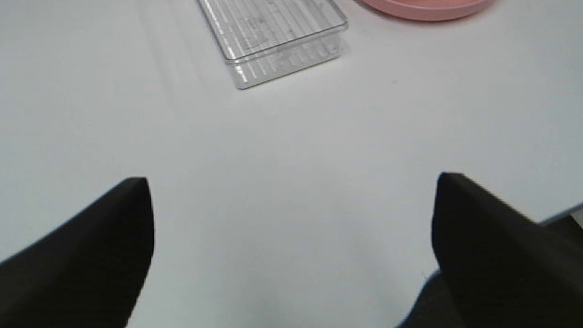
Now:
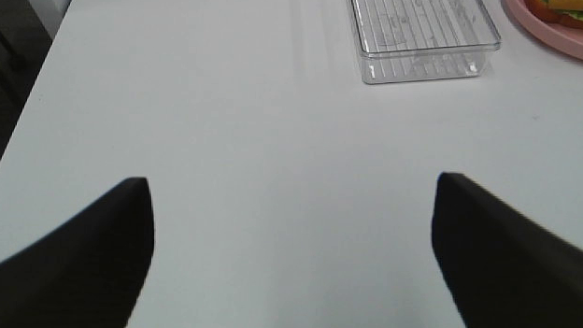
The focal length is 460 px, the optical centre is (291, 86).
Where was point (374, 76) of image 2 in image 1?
[245, 80]
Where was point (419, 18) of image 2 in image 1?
[273, 15]
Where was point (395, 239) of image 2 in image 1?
[303, 229]
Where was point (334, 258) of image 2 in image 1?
[250, 268]
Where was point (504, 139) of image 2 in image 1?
[373, 107]
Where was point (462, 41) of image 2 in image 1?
[317, 28]
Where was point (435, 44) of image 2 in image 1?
[294, 36]
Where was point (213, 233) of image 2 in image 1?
hidden
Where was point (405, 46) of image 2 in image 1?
[268, 44]
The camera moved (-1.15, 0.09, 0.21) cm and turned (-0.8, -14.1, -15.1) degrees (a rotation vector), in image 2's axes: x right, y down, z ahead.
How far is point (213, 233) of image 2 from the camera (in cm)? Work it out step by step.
In image 1: hidden, so can't triangulate
Depth ≈ 37.6 cm
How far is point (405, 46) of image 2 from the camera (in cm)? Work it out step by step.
In image 1: (268, 44)
Lens distortion: small
Without the rotation = (268, 44) rotated by (0.8, 14.1, 15.1) degrees = (394, 47)
Shift in x = 394 - 405 = -11 px
Pixels from centre = 394 - 291 = 103 px
Depth = (focal length * move right - pixels from centre * move ahead) / shift = (460 * (-1.15) - 103 * 0.21) / (-11) = (-529 - 21.63) / (-11) = -550.63 / (-11) = 50.1 cm
